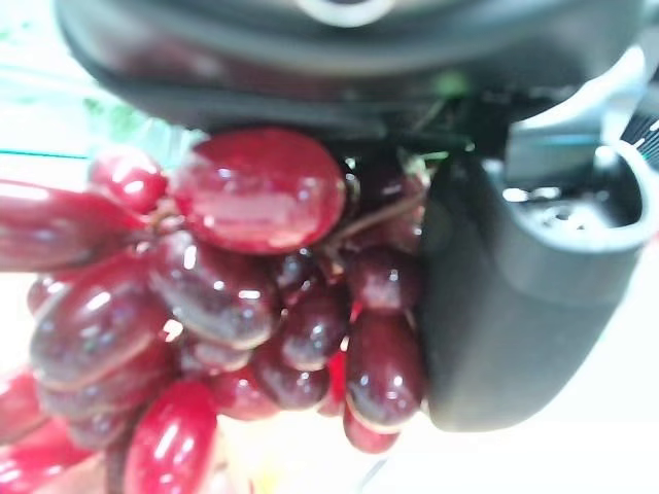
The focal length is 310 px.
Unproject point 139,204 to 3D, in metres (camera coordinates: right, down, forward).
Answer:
(-0.050, -0.013, 0.076)

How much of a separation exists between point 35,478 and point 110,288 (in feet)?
0.20

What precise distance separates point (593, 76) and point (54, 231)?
0.10 metres

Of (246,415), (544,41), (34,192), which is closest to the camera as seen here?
(544,41)

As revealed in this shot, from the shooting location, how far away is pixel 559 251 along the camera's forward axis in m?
0.05

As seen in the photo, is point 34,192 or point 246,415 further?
point 246,415

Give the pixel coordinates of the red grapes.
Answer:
(236, 309)

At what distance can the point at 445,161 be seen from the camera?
66mm

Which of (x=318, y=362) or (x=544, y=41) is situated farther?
(x=318, y=362)

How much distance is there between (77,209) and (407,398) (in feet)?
0.27

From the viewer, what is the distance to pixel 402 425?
73mm

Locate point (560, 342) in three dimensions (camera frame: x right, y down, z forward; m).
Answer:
(0.041, 0.016, 0.059)

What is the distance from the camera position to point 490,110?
54mm

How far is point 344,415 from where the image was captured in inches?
3.41

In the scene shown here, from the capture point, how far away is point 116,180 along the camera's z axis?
0.246 ft

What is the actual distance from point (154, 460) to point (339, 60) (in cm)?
8.8

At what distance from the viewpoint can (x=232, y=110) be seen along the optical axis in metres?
0.05

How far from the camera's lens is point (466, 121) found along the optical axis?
58 millimetres
